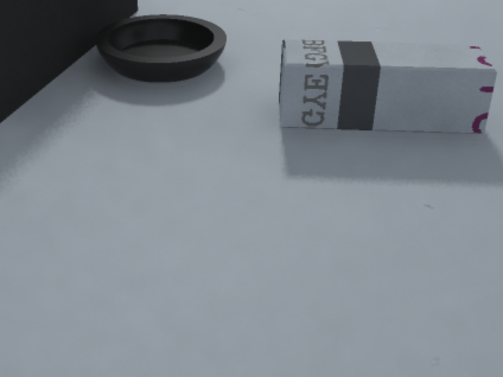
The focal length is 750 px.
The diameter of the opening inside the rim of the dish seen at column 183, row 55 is 4 centimetres.
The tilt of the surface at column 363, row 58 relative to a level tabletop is 0 degrees.
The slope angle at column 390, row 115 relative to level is 90 degrees.
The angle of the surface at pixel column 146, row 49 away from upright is 90 degrees.
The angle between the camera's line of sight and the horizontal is 33 degrees.
